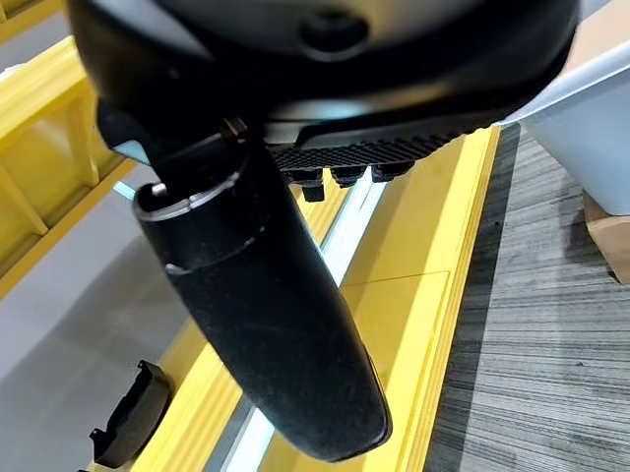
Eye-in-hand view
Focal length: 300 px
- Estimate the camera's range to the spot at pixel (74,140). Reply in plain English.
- Judging by eye, the spot at pixel (74,140) is 428 millimetres from the camera.
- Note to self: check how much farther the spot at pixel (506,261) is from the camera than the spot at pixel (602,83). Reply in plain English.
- Relative to the spot at pixel (602,83), the spot at pixel (506,261) is further back by 485 millimetres.
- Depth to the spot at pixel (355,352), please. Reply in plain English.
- The distance between the camera and the spot at pixel (355,352) comes out to 94 millimetres.
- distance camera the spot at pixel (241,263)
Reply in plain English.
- The spot at pixel (241,263) sits 65 millimetres from the camera.
